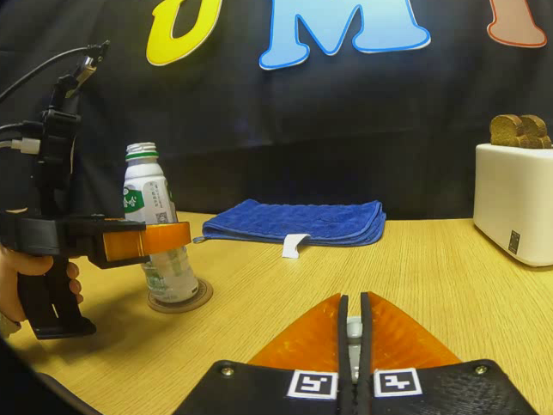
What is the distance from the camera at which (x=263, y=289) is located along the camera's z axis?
0.305 m

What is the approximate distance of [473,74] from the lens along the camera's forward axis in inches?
13.66

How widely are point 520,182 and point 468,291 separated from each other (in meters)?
0.155

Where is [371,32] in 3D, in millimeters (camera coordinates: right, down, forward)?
(156, -371, 389)

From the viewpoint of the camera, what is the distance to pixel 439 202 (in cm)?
45.5

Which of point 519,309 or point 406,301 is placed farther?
point 406,301

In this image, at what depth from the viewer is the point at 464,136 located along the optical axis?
39.6 centimetres

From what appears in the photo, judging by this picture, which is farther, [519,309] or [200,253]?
[200,253]

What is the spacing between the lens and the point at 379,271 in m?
0.310

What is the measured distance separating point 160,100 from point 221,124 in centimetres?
22.0

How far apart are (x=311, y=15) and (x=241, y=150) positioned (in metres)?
0.359

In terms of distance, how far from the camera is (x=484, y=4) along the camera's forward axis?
275 mm

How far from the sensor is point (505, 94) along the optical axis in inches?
13.16

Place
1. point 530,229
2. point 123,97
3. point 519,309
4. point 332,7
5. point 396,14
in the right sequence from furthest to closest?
point 123,97, point 332,7, point 396,14, point 530,229, point 519,309

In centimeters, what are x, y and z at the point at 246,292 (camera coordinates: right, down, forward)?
(-3.8, 11.0, 30.1)

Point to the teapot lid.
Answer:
[354,329]

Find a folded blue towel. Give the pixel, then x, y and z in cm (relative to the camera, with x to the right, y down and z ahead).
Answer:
[298,222], at (3.8, 2.9, 48.3)

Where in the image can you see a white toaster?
[537, 203]

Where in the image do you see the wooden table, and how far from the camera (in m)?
(447,294), 0.223 m

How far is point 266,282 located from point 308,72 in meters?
0.424

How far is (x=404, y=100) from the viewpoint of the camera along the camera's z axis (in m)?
0.417
